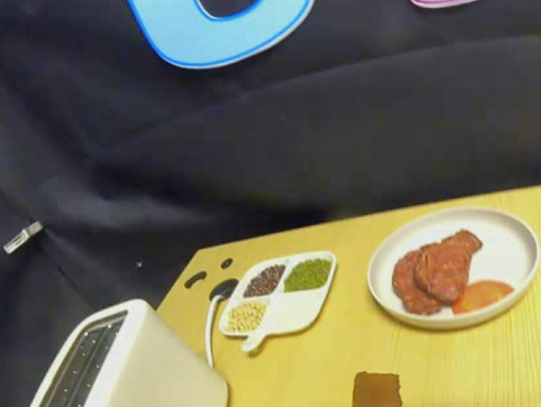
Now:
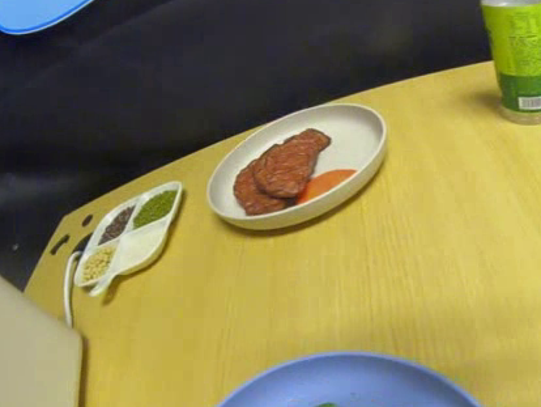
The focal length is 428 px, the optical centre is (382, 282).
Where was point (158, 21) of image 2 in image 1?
[326, 89]
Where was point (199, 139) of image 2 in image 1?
[342, 207]
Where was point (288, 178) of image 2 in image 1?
[448, 283]
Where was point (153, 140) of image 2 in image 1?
[303, 200]
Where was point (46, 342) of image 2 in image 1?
[197, 385]
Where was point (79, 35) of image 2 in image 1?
[242, 82]
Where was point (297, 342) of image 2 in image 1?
out of view
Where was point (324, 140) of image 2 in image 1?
[477, 244]
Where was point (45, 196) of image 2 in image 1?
[181, 227]
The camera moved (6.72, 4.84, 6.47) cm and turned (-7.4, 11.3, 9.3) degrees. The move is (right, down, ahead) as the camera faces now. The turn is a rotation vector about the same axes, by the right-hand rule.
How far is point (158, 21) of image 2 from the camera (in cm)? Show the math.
In image 1: (326, 89)
Lens distortion: too large to triangulate
Estimated depth ≈ 43.1 cm
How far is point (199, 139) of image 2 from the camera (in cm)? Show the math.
In image 1: (342, 207)
Lens distortion: too large to triangulate
Estimated depth ≈ 61.6 cm
